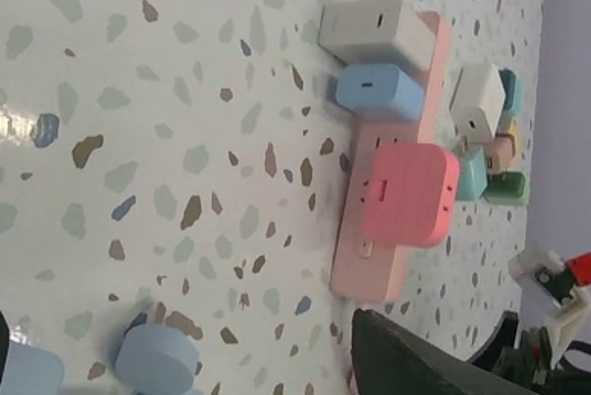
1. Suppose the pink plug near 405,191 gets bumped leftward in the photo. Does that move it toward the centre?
yes
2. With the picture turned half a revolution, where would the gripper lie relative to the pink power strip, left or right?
right
